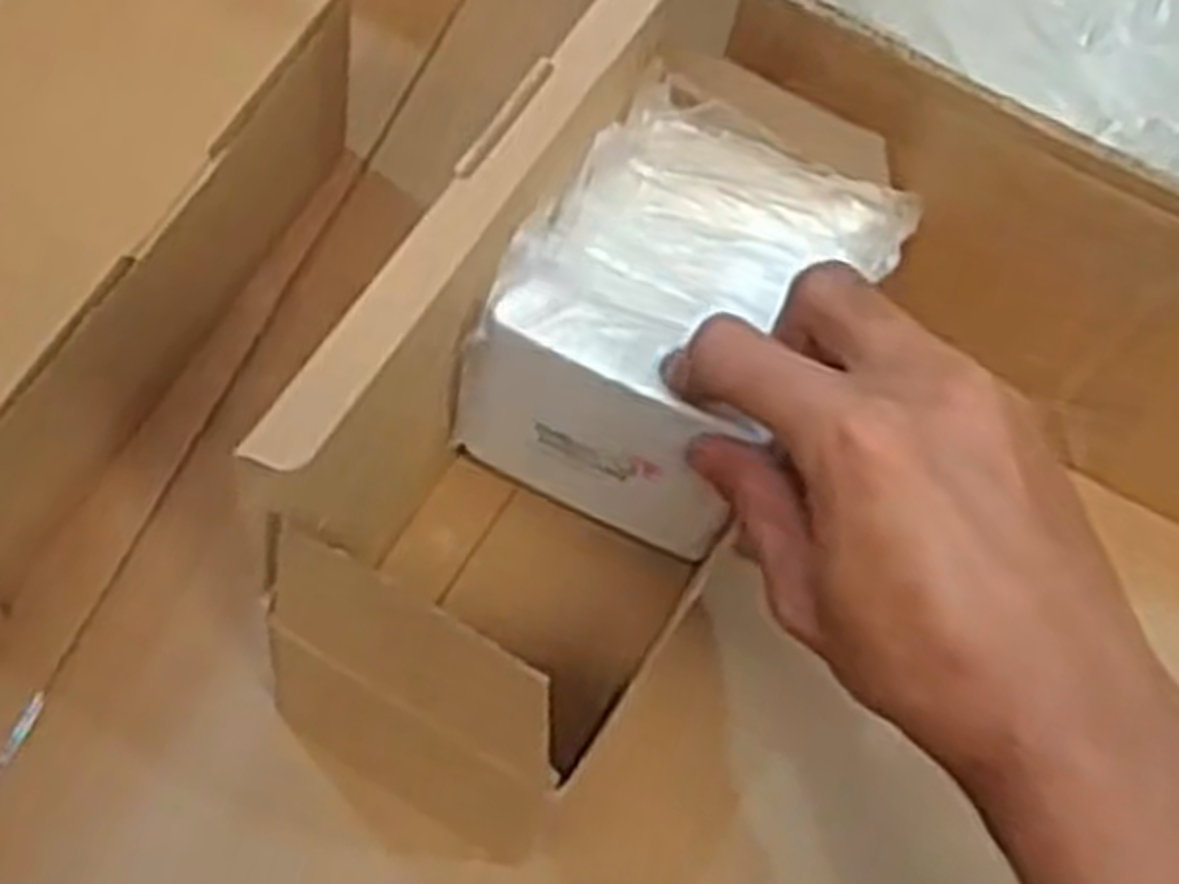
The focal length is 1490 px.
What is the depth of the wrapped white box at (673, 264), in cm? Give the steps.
Opposite edges: (780, 138), (544, 496)
Physical size ≈ 13.4 cm
Size in pixels = √((780 - 544)² + (496 - 138)²) = 429 px
Depth = focal length × physical size / size in pixels = 1490 × 13.4 / 429 = 46.5 cm
